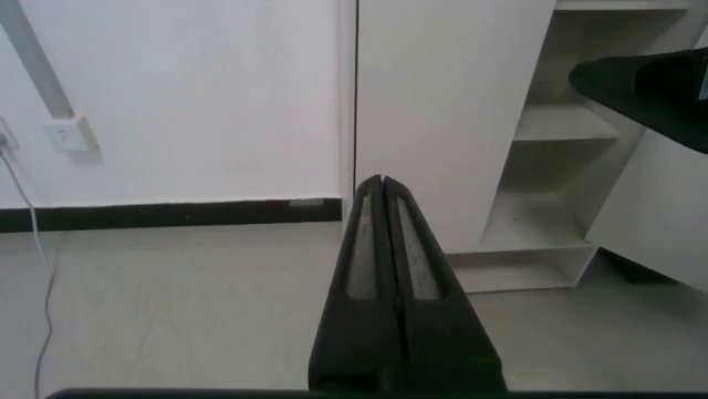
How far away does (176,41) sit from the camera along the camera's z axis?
25.05 inches

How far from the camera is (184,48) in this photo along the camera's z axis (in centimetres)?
64.4

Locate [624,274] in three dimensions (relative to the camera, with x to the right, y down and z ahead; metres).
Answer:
(0.603, 0.161, 0.793)

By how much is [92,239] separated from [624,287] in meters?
1.19

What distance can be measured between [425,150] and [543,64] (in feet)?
1.27

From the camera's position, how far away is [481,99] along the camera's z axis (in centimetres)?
47.7

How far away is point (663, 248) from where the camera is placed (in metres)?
0.60

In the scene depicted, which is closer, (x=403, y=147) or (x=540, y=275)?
(x=403, y=147)

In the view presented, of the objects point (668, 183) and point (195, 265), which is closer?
point (668, 183)

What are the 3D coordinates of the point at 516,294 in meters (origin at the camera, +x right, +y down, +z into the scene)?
(0.342, 0.193, 0.752)

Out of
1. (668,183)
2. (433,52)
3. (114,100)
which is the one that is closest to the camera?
(433,52)

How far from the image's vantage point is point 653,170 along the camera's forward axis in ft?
1.81

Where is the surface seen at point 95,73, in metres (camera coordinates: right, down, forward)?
(-0.471, -0.234, 0.656)

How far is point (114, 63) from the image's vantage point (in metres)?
0.65

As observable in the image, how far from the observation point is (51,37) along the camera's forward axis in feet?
2.03

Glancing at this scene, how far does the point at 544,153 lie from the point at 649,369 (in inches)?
17.85

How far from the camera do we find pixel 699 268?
0.58 metres

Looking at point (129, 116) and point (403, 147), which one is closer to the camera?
point (403, 147)

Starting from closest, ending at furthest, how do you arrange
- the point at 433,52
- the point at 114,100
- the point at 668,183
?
1. the point at 433,52
2. the point at 668,183
3. the point at 114,100

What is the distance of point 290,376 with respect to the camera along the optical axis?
2.002 feet

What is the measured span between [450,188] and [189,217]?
0.60 metres

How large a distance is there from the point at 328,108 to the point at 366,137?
26.6 centimetres

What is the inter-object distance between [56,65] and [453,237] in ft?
2.53
